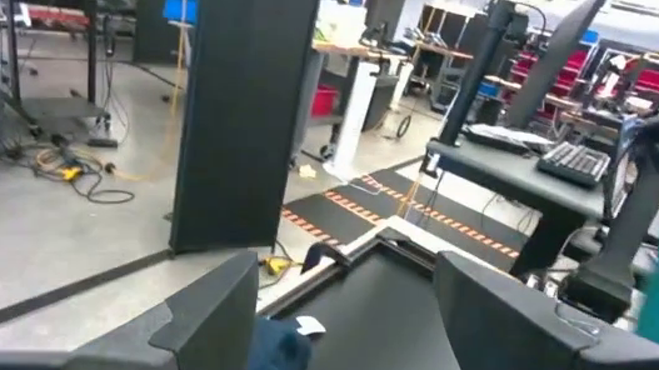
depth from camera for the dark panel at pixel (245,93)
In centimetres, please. I'd say 172 cm.
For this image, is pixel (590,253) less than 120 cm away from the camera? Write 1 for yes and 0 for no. 1
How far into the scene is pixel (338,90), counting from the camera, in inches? Roughly 142 in.
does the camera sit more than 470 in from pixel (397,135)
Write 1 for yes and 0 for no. 0
